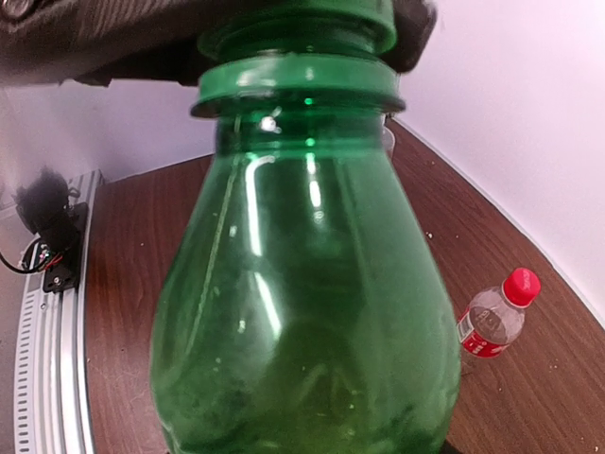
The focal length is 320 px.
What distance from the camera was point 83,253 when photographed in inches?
17.29

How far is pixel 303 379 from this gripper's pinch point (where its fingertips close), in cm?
5.6

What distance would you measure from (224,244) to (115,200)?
0.597m

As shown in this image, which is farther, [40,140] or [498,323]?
[40,140]

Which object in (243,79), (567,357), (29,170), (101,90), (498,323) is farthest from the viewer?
(29,170)

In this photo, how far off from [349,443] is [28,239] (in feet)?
2.211

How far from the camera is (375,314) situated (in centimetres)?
4.8

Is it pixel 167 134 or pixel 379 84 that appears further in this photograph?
pixel 167 134

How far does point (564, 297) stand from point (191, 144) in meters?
0.752

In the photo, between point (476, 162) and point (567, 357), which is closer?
point (567, 357)

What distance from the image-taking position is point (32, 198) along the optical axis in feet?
1.104

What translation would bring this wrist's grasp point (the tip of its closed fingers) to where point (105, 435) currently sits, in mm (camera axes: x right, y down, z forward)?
(-228, 181, 164)

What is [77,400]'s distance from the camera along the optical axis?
0.278 metres

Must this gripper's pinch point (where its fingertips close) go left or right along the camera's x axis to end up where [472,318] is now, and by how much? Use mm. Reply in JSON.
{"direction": "right", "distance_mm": 155}

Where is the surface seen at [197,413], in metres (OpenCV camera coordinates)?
(-0.020, 0.034, 0.048)

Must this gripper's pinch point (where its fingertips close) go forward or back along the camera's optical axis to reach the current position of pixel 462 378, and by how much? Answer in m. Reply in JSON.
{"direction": "forward", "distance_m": 0.224}

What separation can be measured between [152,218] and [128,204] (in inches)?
3.03

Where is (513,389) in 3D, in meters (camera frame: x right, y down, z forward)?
(0.251, 0.199, 0.298)

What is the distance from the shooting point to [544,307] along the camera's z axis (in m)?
0.375

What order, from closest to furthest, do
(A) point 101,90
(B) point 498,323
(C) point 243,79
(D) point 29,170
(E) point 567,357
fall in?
(C) point 243,79 < (B) point 498,323 < (E) point 567,357 < (A) point 101,90 < (D) point 29,170

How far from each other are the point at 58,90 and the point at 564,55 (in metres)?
0.868

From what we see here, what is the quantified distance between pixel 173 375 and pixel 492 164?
2.083 ft

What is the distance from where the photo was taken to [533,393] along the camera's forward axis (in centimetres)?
28.9

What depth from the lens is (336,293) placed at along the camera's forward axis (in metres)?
0.048

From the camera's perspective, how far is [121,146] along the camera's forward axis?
0.575 metres

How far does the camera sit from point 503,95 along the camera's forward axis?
1.525 feet

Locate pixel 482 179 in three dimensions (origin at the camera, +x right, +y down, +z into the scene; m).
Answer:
(0.351, -0.092, 0.573)
